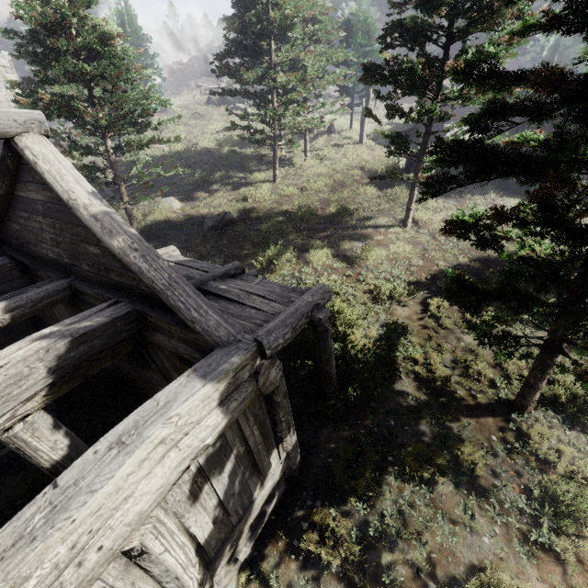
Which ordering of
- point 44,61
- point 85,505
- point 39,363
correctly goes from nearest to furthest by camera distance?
point 85,505 < point 39,363 < point 44,61

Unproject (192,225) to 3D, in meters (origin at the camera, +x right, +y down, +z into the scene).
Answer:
(-5.51, -3.71, 15.95)

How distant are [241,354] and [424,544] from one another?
4.96 m

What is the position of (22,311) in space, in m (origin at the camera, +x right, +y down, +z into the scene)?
(-4.85, 0.32, 5.25)

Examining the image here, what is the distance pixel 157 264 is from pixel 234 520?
4110mm

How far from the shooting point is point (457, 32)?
1115 centimetres

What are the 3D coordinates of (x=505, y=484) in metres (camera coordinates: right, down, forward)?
(4.33, 3.90, 6.01)

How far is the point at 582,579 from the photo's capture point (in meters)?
5.00

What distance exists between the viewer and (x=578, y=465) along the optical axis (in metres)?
6.35

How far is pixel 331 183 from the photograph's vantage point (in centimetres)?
2056

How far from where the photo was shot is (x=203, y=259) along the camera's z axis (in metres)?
13.6

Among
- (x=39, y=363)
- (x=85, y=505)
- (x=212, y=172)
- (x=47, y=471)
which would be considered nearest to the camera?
(x=85, y=505)

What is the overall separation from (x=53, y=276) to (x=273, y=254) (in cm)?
830

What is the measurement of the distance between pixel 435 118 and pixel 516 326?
899 cm

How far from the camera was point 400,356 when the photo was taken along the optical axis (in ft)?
28.4

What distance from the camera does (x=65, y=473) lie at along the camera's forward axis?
8.37 ft

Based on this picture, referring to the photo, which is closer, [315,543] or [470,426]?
[315,543]

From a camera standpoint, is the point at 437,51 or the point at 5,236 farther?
the point at 437,51

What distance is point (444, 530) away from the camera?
541 centimetres

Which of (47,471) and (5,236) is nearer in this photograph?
(47,471)

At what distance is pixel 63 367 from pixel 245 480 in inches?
124

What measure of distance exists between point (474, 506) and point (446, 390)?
272 centimetres

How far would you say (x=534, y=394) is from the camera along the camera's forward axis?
273 inches
